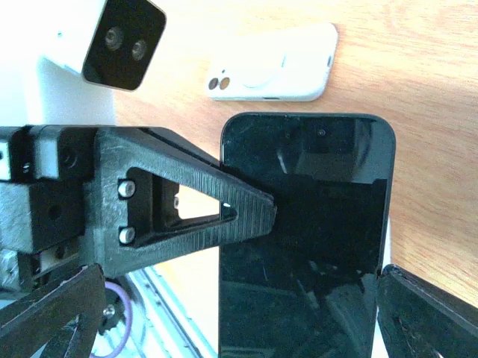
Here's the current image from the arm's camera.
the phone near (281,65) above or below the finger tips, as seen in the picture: above
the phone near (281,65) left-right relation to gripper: right
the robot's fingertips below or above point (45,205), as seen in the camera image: below
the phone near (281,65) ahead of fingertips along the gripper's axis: 9.4 in
